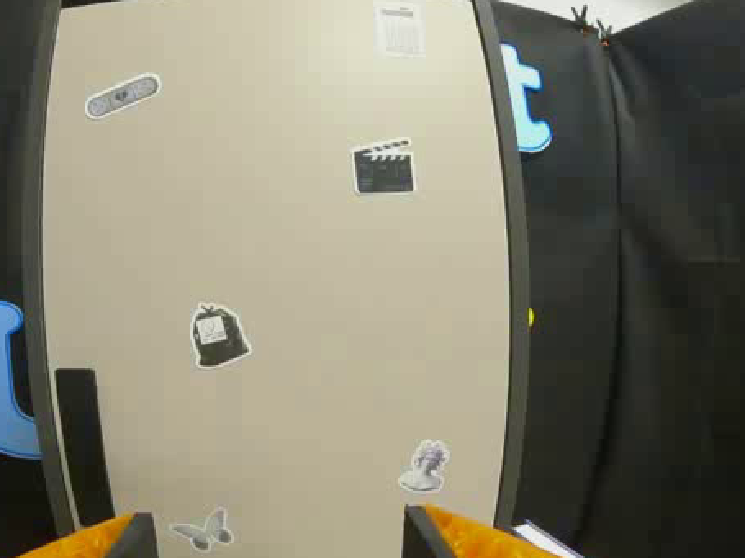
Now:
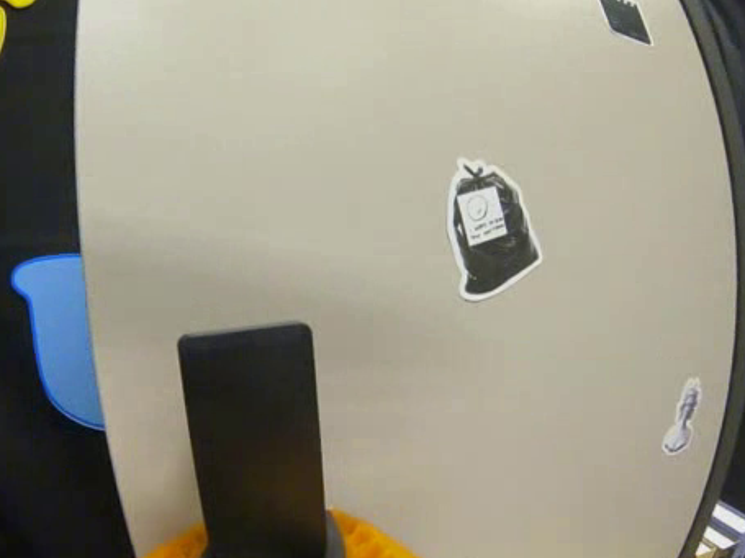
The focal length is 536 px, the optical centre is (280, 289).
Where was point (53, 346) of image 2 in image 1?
out of view
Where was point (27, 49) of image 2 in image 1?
out of view
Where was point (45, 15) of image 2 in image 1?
out of view
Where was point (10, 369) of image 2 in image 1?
out of view
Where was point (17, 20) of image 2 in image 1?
out of view
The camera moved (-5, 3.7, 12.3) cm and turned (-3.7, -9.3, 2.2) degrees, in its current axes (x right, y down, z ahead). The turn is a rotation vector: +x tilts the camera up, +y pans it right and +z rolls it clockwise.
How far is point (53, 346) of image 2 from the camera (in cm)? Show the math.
Same point in image 1: out of view, so can't triangulate
Estimated depth ≈ 69.1 cm
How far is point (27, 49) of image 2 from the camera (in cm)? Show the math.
Same point in image 1: out of view, so can't triangulate
Estimated depth ≈ 68.7 cm
